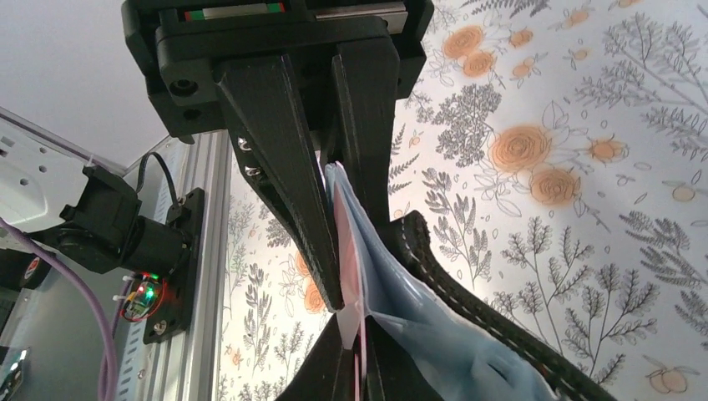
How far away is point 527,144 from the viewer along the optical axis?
0.263 metres

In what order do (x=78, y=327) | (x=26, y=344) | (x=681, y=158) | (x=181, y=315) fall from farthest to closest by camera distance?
(x=26, y=344) → (x=78, y=327) → (x=181, y=315) → (x=681, y=158)

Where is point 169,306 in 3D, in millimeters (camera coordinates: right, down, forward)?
(-209, 115, 401)

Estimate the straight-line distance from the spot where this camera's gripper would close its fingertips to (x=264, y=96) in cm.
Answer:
7.0

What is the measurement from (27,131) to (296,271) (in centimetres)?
59.9

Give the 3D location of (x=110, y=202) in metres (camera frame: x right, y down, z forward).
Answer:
(-0.248, -0.001, 0.360)

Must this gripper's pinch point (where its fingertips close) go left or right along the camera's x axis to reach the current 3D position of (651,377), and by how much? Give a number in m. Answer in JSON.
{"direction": "right", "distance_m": 0.141}

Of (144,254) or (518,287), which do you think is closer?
(518,287)

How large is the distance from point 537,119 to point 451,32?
0.155m

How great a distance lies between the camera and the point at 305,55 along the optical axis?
11.0cm

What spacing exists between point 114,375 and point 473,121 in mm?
476

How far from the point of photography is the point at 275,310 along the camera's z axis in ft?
1.074

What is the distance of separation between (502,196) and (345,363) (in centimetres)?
21.8

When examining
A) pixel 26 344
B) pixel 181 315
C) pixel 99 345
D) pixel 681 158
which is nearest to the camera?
pixel 681 158

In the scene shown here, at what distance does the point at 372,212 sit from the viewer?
10.9 cm

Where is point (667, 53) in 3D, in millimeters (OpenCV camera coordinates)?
(208, -100, 236)

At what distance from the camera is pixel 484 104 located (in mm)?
301

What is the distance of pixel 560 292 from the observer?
208 mm

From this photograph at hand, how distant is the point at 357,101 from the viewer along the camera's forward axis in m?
0.109

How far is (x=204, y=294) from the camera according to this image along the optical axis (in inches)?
15.59

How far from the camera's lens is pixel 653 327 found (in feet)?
0.586

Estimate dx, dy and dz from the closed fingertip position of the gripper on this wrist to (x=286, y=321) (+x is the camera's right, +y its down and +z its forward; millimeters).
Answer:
(-62, 69, 219)

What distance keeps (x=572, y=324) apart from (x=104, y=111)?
2.402 ft

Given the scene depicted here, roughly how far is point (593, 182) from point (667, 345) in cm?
9.8

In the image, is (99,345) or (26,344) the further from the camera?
(26,344)

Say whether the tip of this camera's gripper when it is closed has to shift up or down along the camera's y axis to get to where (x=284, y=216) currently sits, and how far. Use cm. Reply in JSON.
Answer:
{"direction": "up", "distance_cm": 2.9}
